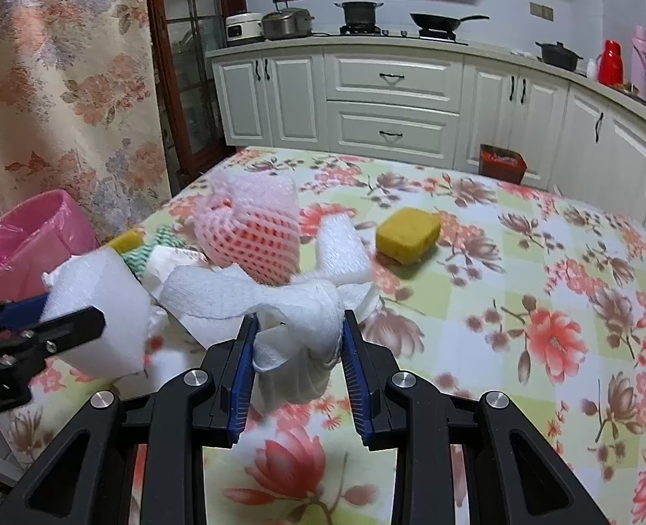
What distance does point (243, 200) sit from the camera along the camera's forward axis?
240 millimetres

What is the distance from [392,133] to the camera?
1.577 m

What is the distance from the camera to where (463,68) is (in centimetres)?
119.9

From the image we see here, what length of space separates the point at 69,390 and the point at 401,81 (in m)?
1.693

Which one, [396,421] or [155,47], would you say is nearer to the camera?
[396,421]

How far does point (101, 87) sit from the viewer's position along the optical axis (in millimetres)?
451

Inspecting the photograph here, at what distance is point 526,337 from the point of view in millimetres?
230

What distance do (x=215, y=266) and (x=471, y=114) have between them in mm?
1574

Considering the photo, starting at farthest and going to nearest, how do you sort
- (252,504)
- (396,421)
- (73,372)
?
1. (73,372)
2. (252,504)
3. (396,421)

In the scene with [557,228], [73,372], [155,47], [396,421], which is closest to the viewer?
[396,421]

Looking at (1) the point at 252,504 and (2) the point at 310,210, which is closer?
(1) the point at 252,504

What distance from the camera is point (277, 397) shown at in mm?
115

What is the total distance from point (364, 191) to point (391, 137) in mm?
1345

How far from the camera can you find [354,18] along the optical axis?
1375 millimetres

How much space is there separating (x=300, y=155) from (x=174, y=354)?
0.411 meters

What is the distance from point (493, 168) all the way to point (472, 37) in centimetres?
96.8

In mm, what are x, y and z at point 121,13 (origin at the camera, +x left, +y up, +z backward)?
(430, 540, -405)

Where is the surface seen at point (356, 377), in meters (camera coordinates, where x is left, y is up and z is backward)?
(-0.010, -0.032, -0.082)

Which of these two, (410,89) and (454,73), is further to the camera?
(410,89)

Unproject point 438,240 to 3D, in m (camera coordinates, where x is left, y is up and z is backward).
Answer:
(-0.131, 0.024, -0.336)

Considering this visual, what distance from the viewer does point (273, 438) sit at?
0.610 feet

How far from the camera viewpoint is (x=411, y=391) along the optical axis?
0.073 metres

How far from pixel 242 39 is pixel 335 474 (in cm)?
212.9
